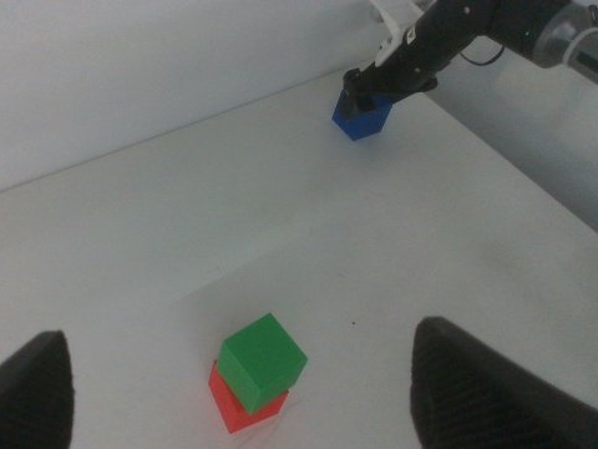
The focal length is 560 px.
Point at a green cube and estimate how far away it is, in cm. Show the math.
Position in the image: (262, 359)
Endpoints: (239, 331), (281, 391)
Apparent size = √((281 − 239)² + (391 − 331)²) = 73 px
Actual size ≈ 5.8 cm
Distance from the camera = focal length × actual size / apparent size = 560 × 5.8 / 73 = 44.5 cm
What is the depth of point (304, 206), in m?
0.707
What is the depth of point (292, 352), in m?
0.441
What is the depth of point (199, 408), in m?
0.529
